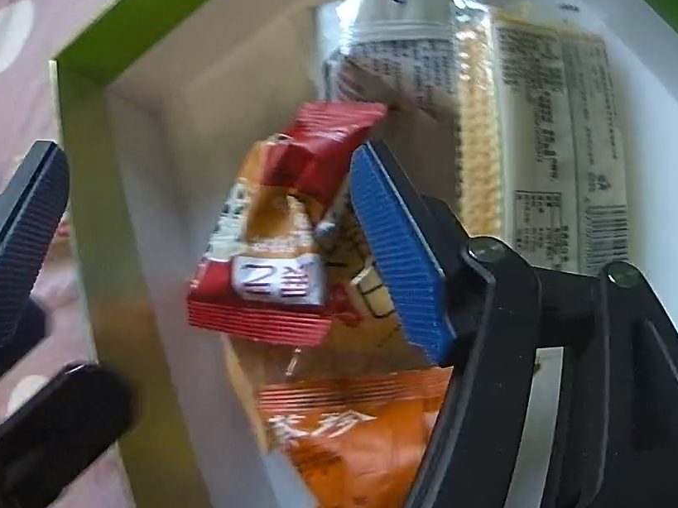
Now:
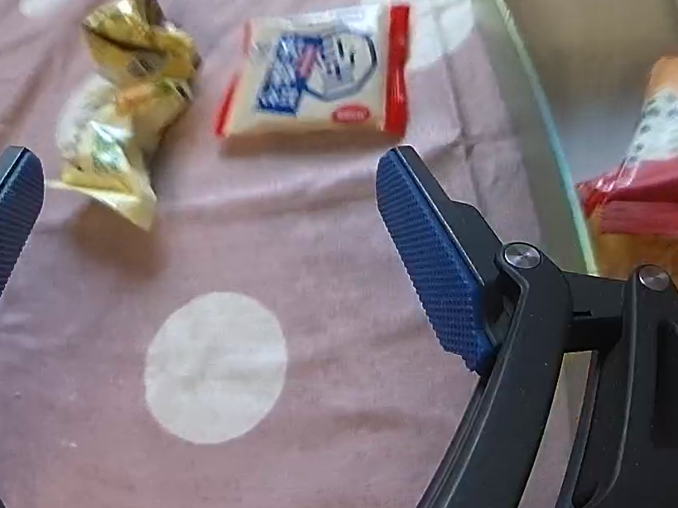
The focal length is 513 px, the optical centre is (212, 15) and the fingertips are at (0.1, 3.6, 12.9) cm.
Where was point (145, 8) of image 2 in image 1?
out of view
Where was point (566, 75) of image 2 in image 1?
[207, 171]
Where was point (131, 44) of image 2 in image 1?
out of view
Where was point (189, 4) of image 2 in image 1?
out of view
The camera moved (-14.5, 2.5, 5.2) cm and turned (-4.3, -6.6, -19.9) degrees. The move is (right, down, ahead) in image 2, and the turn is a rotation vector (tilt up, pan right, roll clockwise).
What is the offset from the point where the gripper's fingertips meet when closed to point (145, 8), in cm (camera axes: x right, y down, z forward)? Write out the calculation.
Same point in image 1: out of view, so can't triangulate
Depth ≈ 30.9 cm
Right of the camera = (x - centre x) × depth / focal length = (145 - 212) × 30.9 / 513 = -4.0 cm
Down from the camera = (y - centre y) × depth / focal length = (8 - 15) × 30.9 / 513 = -0.4 cm
From the fingertips = (right, down, depth) - fingertips = (-4.0, -0.4, 30.9) - (0.1, 3.6, 12.9) = (-4.1, -4.0, 18.0) cm
Between the fingers? no
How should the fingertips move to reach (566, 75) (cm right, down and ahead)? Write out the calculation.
Same point in image 1: (207, 171)
Lens distortion: too large to triangulate
Depth ≈ 18.6 cm
Right of the camera ≈ 15.7 cm
Down from the camera ≈ 2.7 cm
From the fingertips = (right, down, depth) - fingertips = (15.7, 2.7, 18.6) - (0.1, 3.6, 12.9) = (15.6, -0.9, 5.7) cm
Between the fingers? no
